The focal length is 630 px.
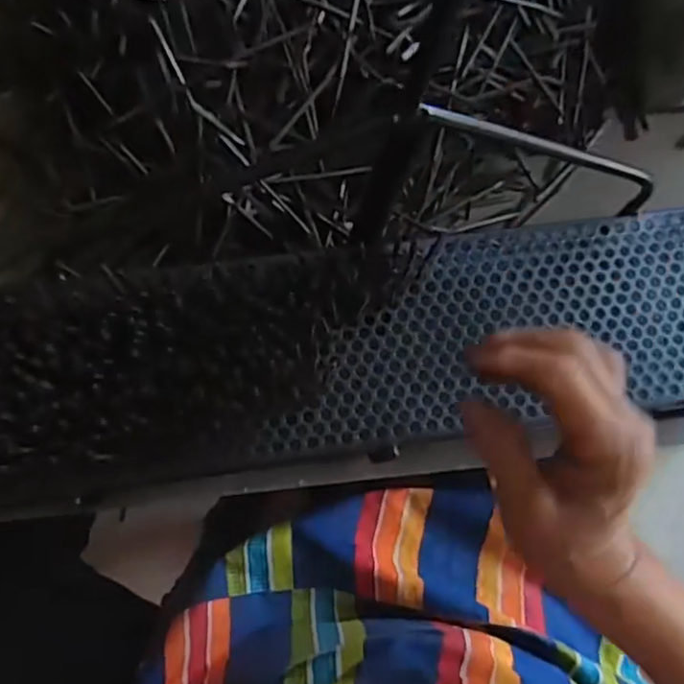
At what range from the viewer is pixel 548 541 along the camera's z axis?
28.0cm

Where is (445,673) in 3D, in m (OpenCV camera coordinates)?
(0.063, 0.202, 0.366)

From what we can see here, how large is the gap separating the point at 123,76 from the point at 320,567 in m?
0.393

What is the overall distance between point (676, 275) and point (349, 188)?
0.250m

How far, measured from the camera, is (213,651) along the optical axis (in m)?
0.449

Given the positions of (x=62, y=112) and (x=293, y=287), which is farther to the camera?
(x=62, y=112)

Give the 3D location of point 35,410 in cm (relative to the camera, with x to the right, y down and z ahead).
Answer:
(-18.8, 4.2, 37.2)

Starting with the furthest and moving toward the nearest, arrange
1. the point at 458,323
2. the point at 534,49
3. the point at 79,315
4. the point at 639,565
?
the point at 534,49 → the point at 458,323 → the point at 79,315 → the point at 639,565

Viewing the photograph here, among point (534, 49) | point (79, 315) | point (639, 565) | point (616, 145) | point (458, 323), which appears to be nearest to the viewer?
point (639, 565)

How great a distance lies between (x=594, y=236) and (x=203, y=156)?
0.292 meters

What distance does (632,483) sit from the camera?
0.267 m

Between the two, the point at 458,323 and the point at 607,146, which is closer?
the point at 458,323

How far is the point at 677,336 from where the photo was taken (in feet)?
1.543

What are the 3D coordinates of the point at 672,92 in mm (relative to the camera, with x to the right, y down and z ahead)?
(277, -206, 566)

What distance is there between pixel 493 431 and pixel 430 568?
0.241 meters

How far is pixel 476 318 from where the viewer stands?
453 millimetres

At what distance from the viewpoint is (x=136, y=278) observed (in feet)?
1.628

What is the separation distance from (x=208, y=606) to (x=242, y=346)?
21.1 cm

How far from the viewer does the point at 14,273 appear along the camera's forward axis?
49.5 cm

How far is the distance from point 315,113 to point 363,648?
1.215 ft

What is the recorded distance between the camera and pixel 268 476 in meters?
0.484

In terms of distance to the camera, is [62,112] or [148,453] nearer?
[148,453]

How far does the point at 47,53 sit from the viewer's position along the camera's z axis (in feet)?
1.534
